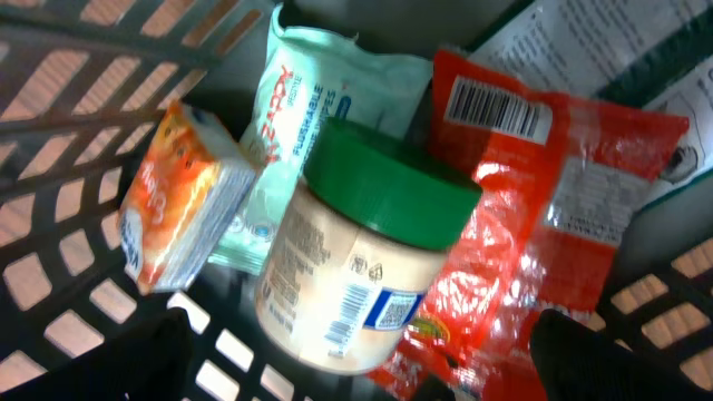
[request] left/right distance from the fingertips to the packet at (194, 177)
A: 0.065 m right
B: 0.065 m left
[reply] B
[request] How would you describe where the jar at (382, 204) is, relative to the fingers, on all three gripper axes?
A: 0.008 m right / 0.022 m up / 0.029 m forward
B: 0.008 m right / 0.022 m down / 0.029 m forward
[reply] A
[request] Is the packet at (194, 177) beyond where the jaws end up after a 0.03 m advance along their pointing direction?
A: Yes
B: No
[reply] A
